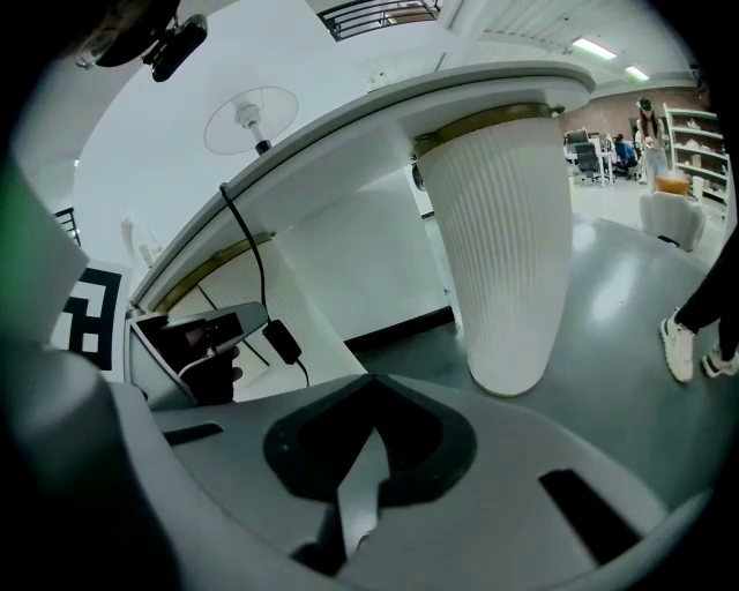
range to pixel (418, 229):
65.5 centimeters.
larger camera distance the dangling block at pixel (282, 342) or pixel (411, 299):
Pixel (411, 299).
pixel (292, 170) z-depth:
14.6 centimeters.
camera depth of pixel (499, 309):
30.9 centimeters.
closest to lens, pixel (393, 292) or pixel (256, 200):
Pixel (256, 200).
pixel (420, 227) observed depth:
65.3 centimeters.
